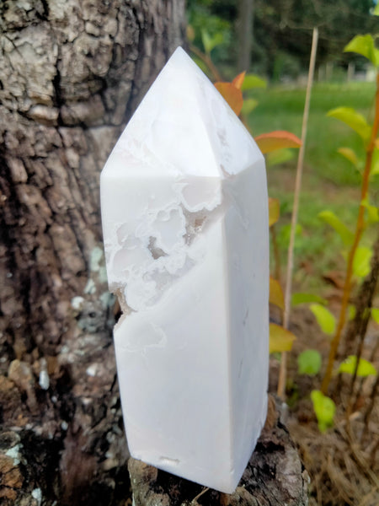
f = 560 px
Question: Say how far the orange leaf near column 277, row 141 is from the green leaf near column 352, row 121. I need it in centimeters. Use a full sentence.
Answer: Taking depth into account, the orange leaf near column 277, row 141 and the green leaf near column 352, row 121 are 6.8 cm apart.

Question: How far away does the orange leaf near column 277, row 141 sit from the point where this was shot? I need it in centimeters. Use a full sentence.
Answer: The distance from the camera to the orange leaf near column 277, row 141 is 37.5 cm.

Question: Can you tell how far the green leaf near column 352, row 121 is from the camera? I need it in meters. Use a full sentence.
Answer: The range from the camera to the green leaf near column 352, row 121 is 0.404 m.

